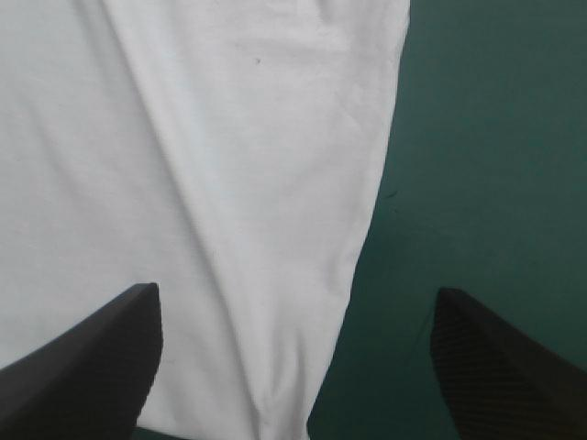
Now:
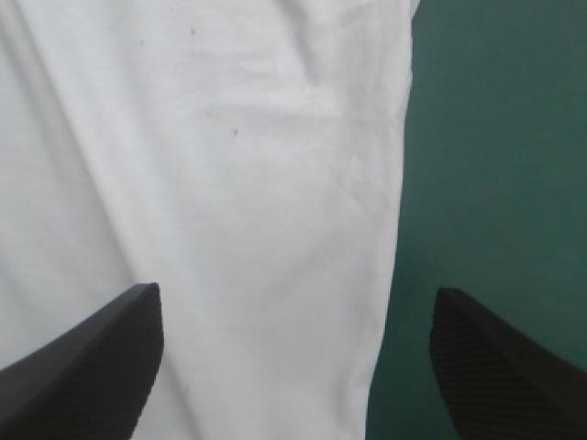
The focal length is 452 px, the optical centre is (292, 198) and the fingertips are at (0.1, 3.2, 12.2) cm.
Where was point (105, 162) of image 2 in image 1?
[149, 80]
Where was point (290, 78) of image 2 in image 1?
[307, 18]
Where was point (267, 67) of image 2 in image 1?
[289, 8]
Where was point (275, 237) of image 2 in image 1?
[287, 148]
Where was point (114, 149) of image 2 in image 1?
[157, 70]
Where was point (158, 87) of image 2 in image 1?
[195, 19]
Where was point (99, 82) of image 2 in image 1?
[145, 12]
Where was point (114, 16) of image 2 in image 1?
out of view
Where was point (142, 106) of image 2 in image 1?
[181, 35]
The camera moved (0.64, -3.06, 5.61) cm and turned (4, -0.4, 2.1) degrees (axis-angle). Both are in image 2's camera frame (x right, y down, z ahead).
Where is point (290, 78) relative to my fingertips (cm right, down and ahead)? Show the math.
Match in image 1: (307, 18)
Lens distortion: small, but the point shifts too little to triangulate reliably
Estimated depth ≈ 21.6 cm
Right of the camera = (x − centre x) × depth / focal length = (290 − 292) × 21.6 / 452 = -0.1 cm
Down from the camera = (y − centre y) × depth / focal length = (78 − 198) × 21.6 / 452 = -5.7 cm
Offset = (right, down, depth) − fingertips = (-0.1, -5.7, 21.6) − (0.1, 3.2, 12.2) = (-0.2, -8.9, 9.4) cm
Would closing now pinch that exact spot? no
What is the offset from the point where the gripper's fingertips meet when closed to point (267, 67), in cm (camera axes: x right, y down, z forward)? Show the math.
Match in image 1: (289, 8)
Lens distortion: small
Corrected for the turn = (289, 8) rotated by (-4, 0.4, -2.1) degrees = (286, 44)
Disparity in y = 44 − 67 = -23 px
Pixels from centre = 44 − 198 = -154 px
Depth = (focal length × move down − pixels from centre × move ahead) / disparity = (452 × (-3.06) − (-154) × 5.61) / (-23) = (-1383.12 − (-863.94)) / (-23) = -519.18 / (-23) = 22.6 cm
Right of the camera = (x − centre x) × depth / focal length = (267 − 292) × 22.6 / 452 = -1.2 cm
Down from the camera = (y − centre y) × depth / focal length = (67 − 198) × 22.6 / 452 = -6.6 cm
Offset = (right, down, depth) − fingertips = (-1.2, -6.6, 22.6) − (0.1, 3.2, 12.2) = (-1.3, -9.8, 10.4) cm
Would closing now pinch that exact spot? no
